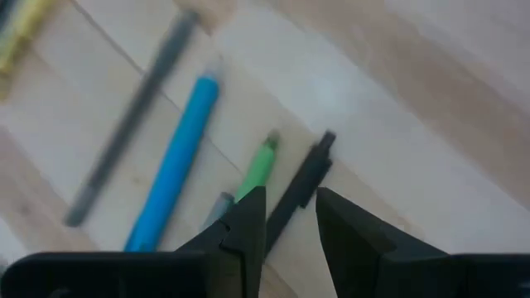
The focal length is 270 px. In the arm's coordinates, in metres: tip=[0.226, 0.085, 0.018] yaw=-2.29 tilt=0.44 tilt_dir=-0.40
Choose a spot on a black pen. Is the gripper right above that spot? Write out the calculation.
Black pen: pixel (305, 179)
Going straight down, the gripper lands at: (296, 189)
Gap right in the picture ≈ 0.005 m
Gap up in the picture ≈ 0.006 m
Picture right, in the arm's axes = (cos(yaw), sin(yaw)) = (cos(-2.29), sin(-2.29)) = (-0.659, -0.752)
Picture up, in the arm's axes = (-sin(yaw), cos(yaw)) = (0.752, -0.659)
Move = gap right × picture right + gap up × picture up = 0.005 × (-0.659, -0.752) + 0.006 × (0.752, -0.659) = (0.001, -0.008) m
Target = tip + move = (0.226, 0.085) + (0.001, -0.008) = (0.227, 0.077) m
Length of the move = √(0.001² + (-0.008)²) = 0.008 m
Lined up (within 0.02 m)? 0.008 < 0.02, so yes
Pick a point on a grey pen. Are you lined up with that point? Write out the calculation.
Grey pen: pixel (132, 116)
Going straight down, the gripper lands at: (296, 189)
Gap right in the picture ≈ -0.099 m
Gap up in the picture ≈ 0.043 m
Picture right, in the arm's axes = (cos(yaw), sin(yaw)) = (cos(-2.29), sin(-2.29)) = (-0.659, -0.752)
Picture up, in the arm's axes = (-sin(yaw), cos(yaw)) = (0.752, -0.659)
Move = gap right × picture right + gap up × picture up = -0.099 × (-0.659, -0.752) + 0.043 × (0.752, -0.659) = (0.098, 0.046) m
Target = tip + move = (0.226, 0.085) + (0.098, 0.046) = (0.324, 0.131) m
Length of the move = √(0.098² + 0.046²) = 0.108 m
Lined up (within 0.02 m)? 0.108 ≥ 0.02, so no
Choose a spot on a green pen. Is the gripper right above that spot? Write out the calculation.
Green pen: pixel (257, 165)
Going straight down, the gripper lands at: (296, 189)
Gap right in the picture ≈ -0.020 m
Gap up in the picture ≈ 0.013 m
Picture right, in the arm's axes = (cos(yaw), sin(yaw)) = (cos(-2.29), sin(-2.29)) = (-0.659, -0.752)
Picture up, in the arm's axes = (-sin(yaw), cos(yaw)) = (0.752, -0.659)
Move = gap right × picture right + gap up × picture up = -0.020 × (-0.659, -0.752) + 0.013 × (0.752, -0.659) = (0.023, 0.006) m
Target = tip + move = (0.226, 0.085) + (0.023, 0.006) = (0.249, 0.091) m
Length of the move = √(0.023² + 0.006²) = 0.024 m
Lined up (within 0.02 m)? 0.024 ≥ 0.02, so no
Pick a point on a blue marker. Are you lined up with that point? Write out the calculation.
Blue marker: pixel (178, 161)
Going straight down, the gripper lands at: (296, 189)
Gap right in the picture ≈ -0.064 m
Gap up in the picture ≈ 0.015 m
Picture right, in the arm's axes = (cos(yaw), sin(yaw)) = (cos(-2.29), sin(-2.29)) = (-0.659, -0.752)
Picture up, in the arm's axes = (-sin(yaw), cos(yaw)) = (0.752, -0.659)
Move = gap right × picture right + gap up × picture up = -0.064 × (-0.659, -0.752) + 0.015 × (0.752, -0.659) = (0.053, 0.038) m
Target = tip + move = (0.226, 0.085) + (0.053, 0.038) = (0.279, 0.123) m
Length of the move = √(0.053² + 0.038²) = 0.065 m
Lined up (within 0.02 m)? 0.065 ≥ 0.02, so no
